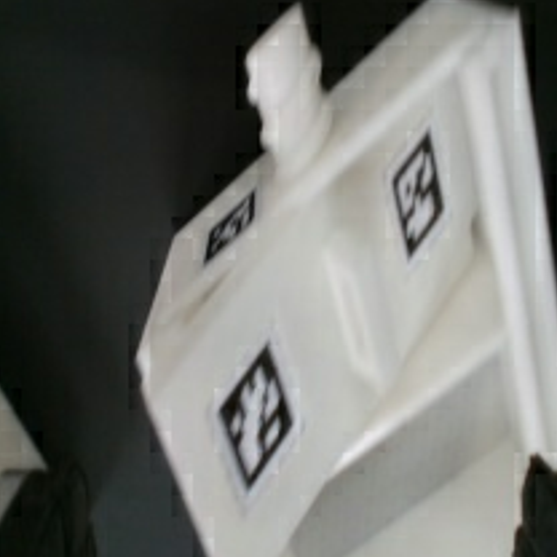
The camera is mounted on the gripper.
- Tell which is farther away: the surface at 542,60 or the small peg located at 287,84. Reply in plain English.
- The surface at 542,60 is the more distant one.
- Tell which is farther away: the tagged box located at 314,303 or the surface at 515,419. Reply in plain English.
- The surface at 515,419 is the more distant one.
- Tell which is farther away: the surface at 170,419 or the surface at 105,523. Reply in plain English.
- The surface at 105,523 is the more distant one.
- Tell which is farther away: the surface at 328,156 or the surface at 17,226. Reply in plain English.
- The surface at 17,226 is the more distant one.
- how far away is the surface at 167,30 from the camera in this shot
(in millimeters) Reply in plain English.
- 166mm, roughly.
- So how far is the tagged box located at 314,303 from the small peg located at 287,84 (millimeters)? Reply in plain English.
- Just about 41mm.
